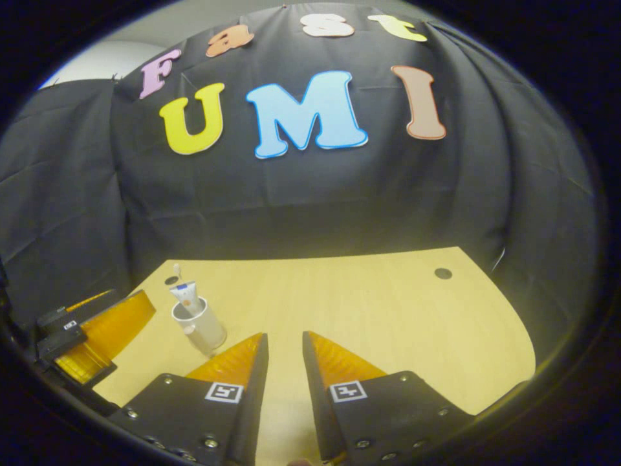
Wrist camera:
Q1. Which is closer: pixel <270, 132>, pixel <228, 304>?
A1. Pixel <228, 304>.

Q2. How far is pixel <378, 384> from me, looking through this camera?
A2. Close to 2.5 inches.

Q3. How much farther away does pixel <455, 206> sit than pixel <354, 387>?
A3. Pixel <455, 206> sits 19.5 inches further back.

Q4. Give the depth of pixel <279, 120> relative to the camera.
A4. I'd estimate 21.2 inches.

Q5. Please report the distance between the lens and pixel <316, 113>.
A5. Somewhere near 20.2 inches.

